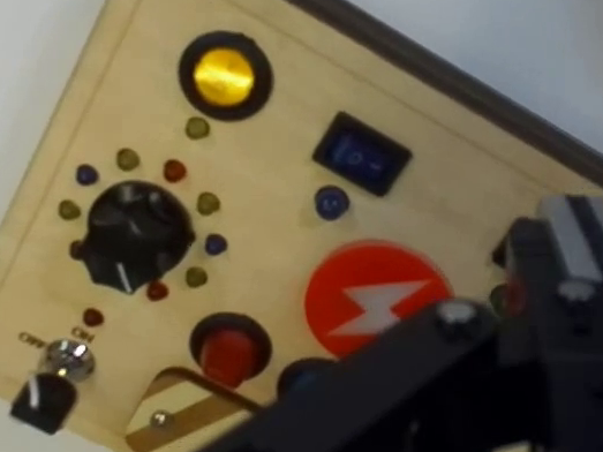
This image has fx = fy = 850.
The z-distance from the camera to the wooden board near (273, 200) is 21.7 cm.
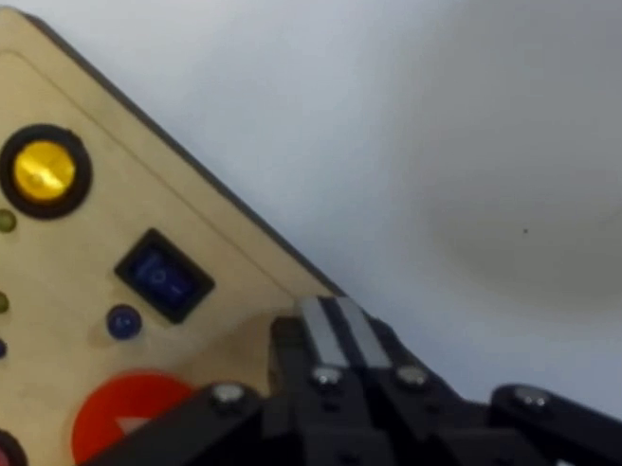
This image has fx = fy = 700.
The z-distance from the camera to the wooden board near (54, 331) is 16.4 cm.
